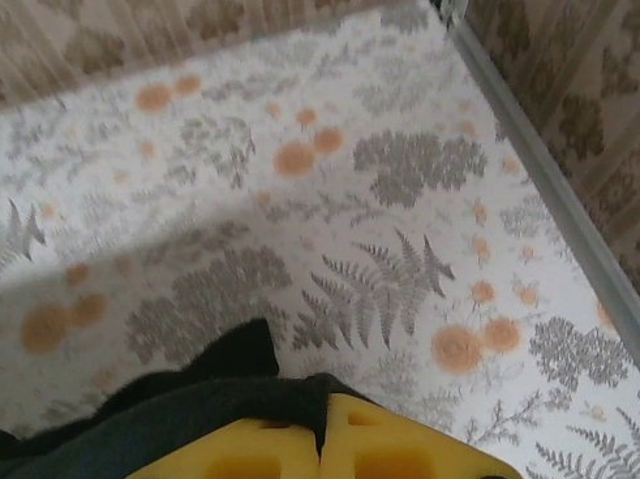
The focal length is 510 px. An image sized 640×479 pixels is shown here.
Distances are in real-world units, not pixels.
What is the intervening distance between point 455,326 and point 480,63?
301mm

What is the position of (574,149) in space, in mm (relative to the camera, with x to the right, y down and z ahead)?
(255, -91, 509)

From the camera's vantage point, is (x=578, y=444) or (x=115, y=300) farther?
(x=115, y=300)

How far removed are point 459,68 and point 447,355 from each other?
313 millimetres

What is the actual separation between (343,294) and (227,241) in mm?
121

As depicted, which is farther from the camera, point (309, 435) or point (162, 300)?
point (162, 300)

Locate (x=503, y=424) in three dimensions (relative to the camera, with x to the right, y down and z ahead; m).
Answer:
(0.145, 0.146, 0.405)

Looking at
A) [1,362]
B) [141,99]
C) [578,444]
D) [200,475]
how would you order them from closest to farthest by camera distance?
[200,475] → [578,444] → [1,362] → [141,99]

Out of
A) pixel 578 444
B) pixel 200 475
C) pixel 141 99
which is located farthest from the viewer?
pixel 141 99

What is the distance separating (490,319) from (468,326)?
20 mm

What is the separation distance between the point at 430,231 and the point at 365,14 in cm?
28.6

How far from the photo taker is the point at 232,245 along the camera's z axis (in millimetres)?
480

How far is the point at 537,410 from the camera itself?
1.338 feet

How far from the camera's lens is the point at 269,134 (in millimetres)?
529

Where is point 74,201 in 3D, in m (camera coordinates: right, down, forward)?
(-0.248, -0.039, 0.508)

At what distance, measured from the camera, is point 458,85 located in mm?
542

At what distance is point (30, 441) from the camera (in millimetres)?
407

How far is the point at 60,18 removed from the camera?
513 millimetres

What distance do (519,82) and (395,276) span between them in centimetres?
28.4

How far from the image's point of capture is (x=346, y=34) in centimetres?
58.0

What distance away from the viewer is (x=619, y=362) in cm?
41.9

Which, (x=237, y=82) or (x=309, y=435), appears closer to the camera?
(x=309, y=435)

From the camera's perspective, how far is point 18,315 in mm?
461
